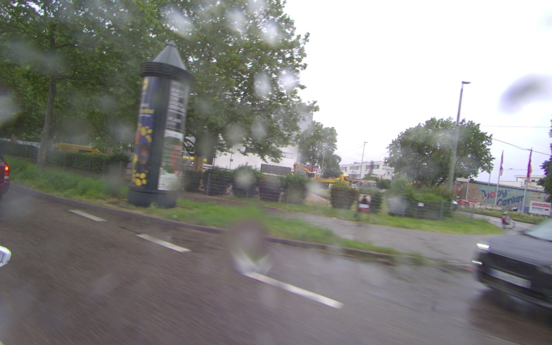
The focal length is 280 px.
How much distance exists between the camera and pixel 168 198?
30.0 feet

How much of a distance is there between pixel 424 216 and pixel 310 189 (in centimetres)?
773

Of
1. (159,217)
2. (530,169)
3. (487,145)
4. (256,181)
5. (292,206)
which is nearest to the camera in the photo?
(159,217)

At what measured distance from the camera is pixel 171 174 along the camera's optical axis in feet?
30.4

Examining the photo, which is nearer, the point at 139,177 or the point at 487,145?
the point at 139,177

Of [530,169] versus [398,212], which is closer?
[398,212]

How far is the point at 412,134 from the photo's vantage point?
75575mm

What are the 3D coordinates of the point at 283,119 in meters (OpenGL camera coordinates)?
(0.49, 4.45, -21.61)

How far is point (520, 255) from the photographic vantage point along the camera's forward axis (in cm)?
454

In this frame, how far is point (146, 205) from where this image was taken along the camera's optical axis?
8.77 m

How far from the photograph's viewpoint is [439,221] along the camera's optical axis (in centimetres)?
1773

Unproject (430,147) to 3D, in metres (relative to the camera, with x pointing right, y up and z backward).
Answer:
(37.77, 7.75, -69.83)

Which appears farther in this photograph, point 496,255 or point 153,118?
point 153,118

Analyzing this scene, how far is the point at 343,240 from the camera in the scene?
7.87 m

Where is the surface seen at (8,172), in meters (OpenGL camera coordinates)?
(-6.01, 0.18, -6.34)

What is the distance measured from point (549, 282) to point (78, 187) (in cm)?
1158

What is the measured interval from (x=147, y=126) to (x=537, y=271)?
9.65 metres

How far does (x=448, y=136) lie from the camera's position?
2688 inches

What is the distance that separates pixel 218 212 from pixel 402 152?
2876 inches

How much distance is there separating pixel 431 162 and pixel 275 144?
5948 centimetres

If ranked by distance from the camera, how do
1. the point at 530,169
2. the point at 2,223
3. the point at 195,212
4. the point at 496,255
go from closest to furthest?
the point at 496,255, the point at 2,223, the point at 195,212, the point at 530,169

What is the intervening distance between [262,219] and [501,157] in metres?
68.0

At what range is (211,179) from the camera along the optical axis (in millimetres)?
17667
